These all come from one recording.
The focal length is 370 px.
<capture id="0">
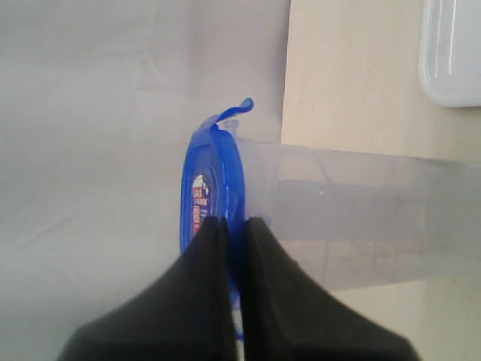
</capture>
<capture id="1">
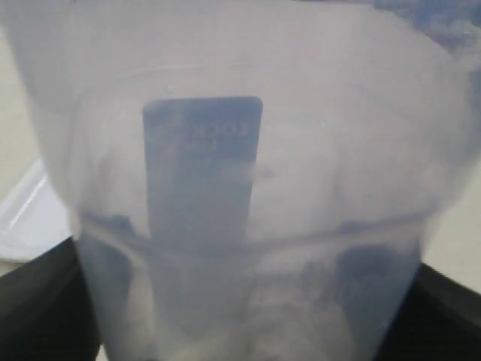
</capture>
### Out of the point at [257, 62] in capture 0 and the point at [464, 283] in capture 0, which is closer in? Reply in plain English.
That's the point at [464, 283] in capture 0.

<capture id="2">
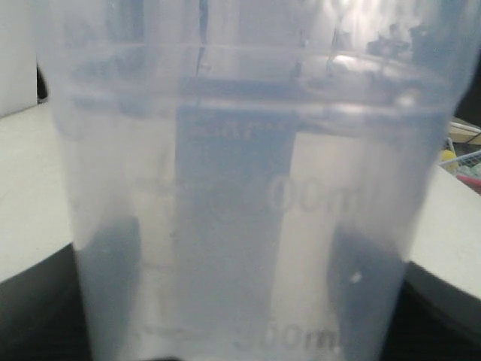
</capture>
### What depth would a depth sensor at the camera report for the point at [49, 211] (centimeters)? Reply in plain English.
About 32.4 centimetres.

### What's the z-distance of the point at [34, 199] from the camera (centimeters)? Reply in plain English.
Close to 34.2 centimetres.

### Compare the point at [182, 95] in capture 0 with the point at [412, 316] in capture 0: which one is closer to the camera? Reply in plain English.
The point at [412, 316] in capture 0 is closer to the camera.

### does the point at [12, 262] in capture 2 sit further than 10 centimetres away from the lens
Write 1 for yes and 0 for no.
1

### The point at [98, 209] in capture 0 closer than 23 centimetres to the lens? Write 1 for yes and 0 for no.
0

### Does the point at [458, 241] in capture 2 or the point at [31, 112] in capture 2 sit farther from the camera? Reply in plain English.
The point at [31, 112] in capture 2 is the farther one.

